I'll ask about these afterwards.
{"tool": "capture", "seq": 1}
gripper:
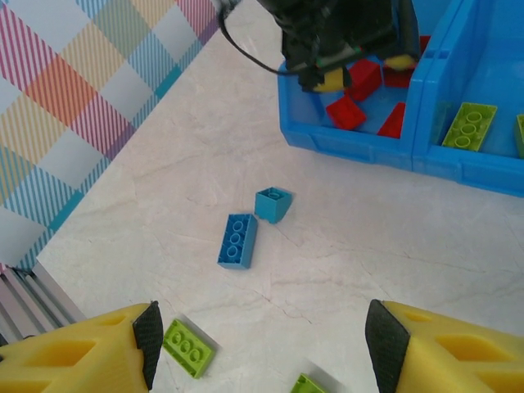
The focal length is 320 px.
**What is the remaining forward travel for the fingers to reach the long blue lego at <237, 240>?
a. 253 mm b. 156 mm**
a.

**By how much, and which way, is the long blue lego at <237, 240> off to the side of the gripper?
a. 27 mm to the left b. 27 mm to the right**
a.

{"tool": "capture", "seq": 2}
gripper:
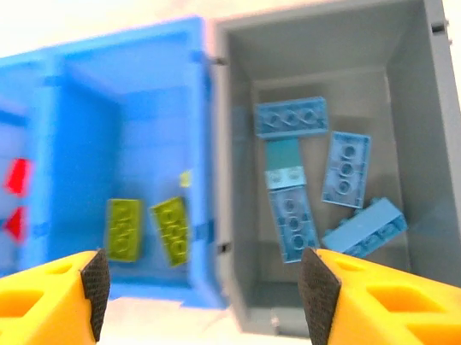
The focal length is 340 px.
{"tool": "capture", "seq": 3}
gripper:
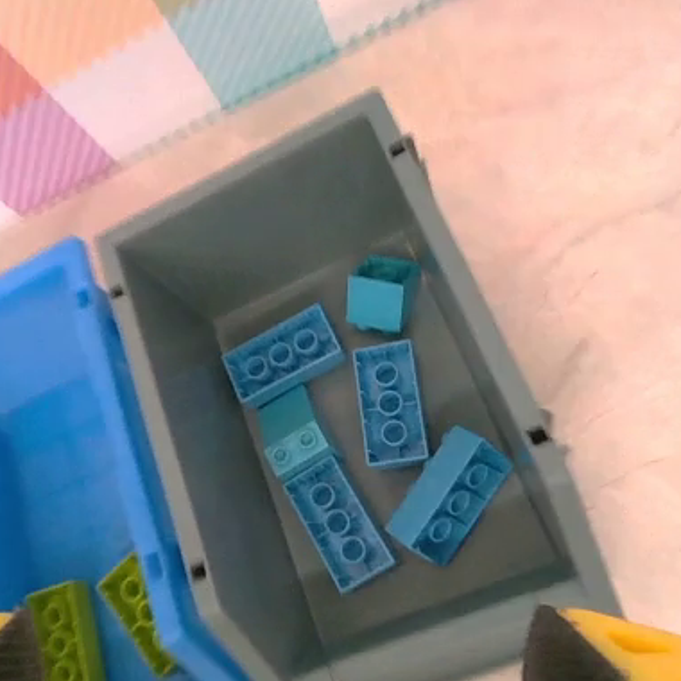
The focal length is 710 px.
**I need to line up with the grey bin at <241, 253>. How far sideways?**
18 mm to the left

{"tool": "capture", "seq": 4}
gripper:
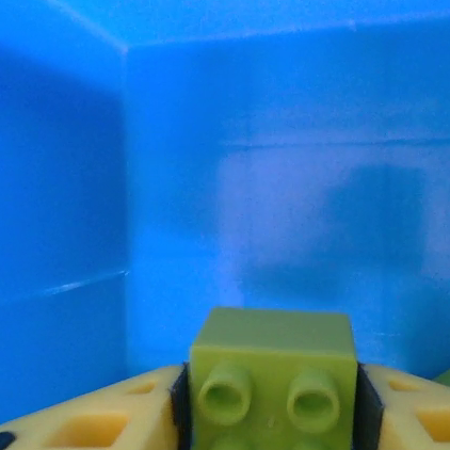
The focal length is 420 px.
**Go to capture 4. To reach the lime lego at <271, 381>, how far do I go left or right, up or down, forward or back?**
0 mm to the right, 10 mm up, 8 mm back

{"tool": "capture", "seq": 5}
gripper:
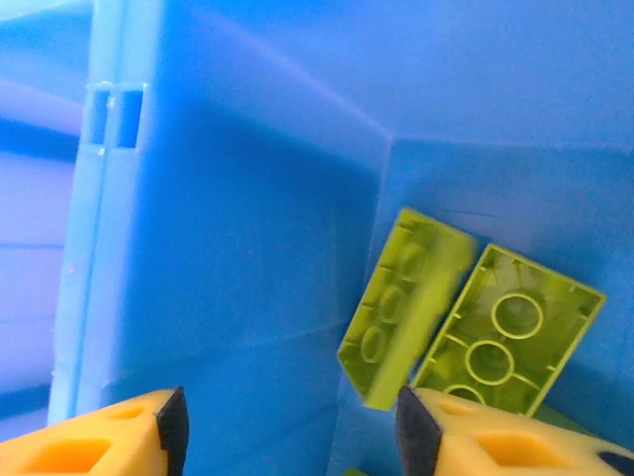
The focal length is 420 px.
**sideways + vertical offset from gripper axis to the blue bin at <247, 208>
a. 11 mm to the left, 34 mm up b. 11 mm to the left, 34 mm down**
a.

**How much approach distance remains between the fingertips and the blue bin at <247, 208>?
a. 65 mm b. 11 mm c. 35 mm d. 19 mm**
c.

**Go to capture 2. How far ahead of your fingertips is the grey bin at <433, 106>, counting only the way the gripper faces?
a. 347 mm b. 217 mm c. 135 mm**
c.

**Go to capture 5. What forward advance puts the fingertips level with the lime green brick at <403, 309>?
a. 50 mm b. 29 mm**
a.

